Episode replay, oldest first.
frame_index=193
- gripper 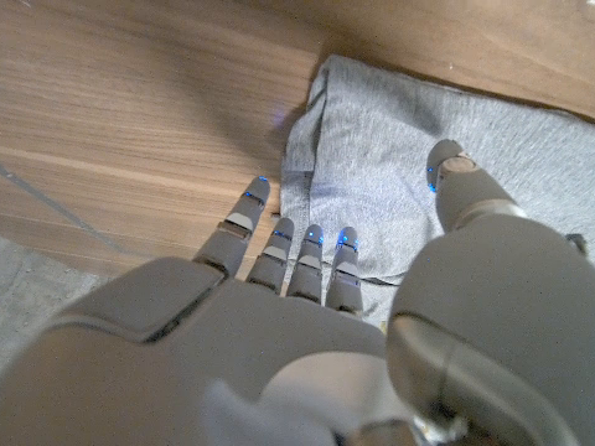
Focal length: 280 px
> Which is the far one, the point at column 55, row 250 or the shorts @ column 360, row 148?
the point at column 55, row 250
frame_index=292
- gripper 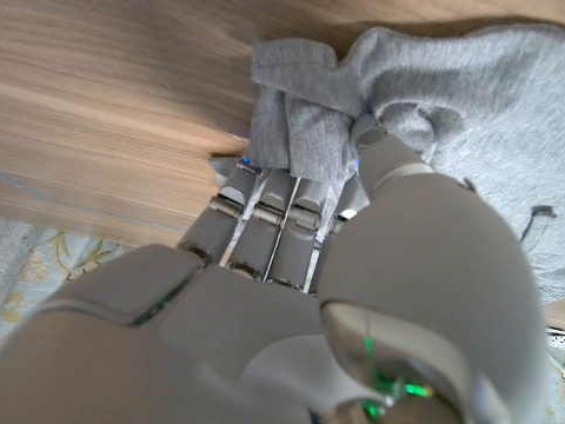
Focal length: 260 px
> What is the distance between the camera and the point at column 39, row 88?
around 7.3 inches
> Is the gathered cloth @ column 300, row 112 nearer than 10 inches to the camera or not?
yes
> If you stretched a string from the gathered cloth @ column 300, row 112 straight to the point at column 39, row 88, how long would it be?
around 7.0 inches
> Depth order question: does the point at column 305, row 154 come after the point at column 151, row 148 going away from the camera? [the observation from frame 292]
no
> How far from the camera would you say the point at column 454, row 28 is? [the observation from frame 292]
around 3.8 inches
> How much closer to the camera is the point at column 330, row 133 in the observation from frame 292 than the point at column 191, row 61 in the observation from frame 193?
1.2 inches
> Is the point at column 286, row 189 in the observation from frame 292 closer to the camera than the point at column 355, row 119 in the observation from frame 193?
yes
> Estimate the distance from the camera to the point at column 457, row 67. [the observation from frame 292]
around 4.0 inches
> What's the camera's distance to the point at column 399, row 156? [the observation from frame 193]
around 6.6 inches
